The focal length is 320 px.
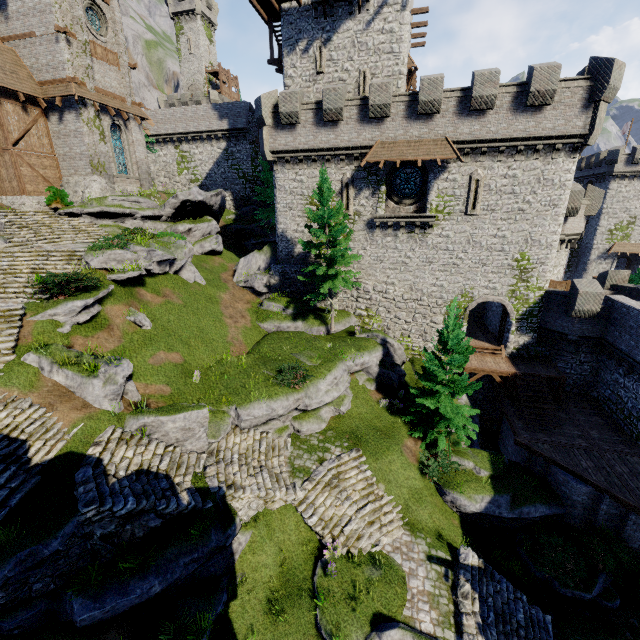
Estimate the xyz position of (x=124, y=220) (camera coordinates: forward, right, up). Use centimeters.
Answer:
(2511, -1534, 781)

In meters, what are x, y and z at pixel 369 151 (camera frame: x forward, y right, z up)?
(21.02, 3.25, 11.07)

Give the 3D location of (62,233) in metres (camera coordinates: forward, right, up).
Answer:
(21.05, -16.94, 5.69)

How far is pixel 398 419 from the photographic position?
1878 cm

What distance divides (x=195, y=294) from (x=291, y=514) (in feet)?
49.6

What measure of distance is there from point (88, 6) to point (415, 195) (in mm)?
26942

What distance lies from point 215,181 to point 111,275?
2599 centimetres

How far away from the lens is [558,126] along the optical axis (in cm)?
1856

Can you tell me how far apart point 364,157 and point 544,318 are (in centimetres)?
1680

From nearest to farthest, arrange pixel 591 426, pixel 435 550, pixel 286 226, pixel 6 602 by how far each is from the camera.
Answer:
1. pixel 6 602
2. pixel 435 550
3. pixel 591 426
4. pixel 286 226

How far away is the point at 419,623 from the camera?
11148 millimetres

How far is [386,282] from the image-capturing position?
79.9 feet

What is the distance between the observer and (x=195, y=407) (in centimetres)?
1398

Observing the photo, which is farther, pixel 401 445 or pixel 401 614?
pixel 401 445

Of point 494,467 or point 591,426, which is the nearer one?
point 494,467

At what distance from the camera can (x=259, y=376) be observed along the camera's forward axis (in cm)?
1778

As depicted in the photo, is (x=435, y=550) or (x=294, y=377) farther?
(x=294, y=377)

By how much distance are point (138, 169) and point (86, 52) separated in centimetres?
781

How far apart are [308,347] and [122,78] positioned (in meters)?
26.4

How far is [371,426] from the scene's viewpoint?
58.5 feet

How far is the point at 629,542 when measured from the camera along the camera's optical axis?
15.0 m

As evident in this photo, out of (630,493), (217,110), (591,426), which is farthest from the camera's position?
(217,110)

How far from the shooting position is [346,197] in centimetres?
2303
